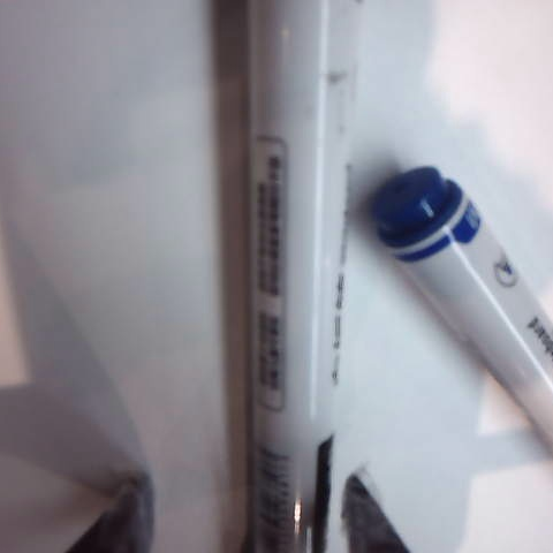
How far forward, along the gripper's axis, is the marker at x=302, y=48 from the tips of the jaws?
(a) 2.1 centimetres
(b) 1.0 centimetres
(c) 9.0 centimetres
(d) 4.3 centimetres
b
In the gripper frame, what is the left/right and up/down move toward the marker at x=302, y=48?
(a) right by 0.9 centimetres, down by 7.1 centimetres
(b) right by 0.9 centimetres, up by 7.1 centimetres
b
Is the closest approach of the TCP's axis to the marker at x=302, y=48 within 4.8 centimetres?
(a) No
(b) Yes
a
